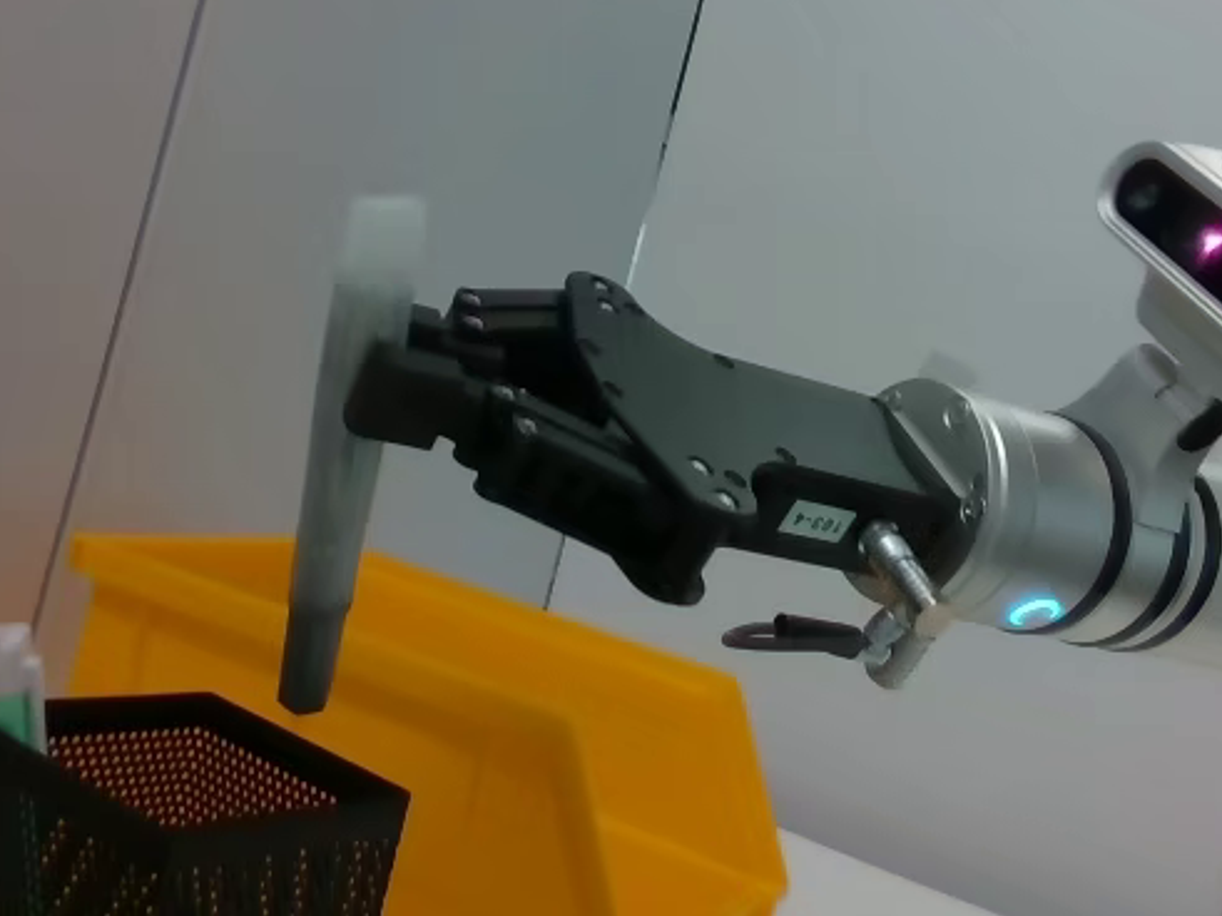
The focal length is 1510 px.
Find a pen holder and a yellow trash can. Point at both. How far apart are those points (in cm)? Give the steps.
Pen holder: pixel (182, 782), depth ≈ 37.9 cm
Yellow trash can: pixel (576, 765), depth ≈ 41.0 cm
Difference in the image plane ≈ 9.7 cm
Depth difference = 41.0 - 37.9 = 3.1 cm
Total distance = sqrt(difference in the image plane^2 + depth difference^2) = sqrt(9.7^2 + 3.1^2) = 10.2 cm
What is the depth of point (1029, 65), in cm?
89.0
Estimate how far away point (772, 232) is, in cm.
91.7
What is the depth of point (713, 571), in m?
0.905
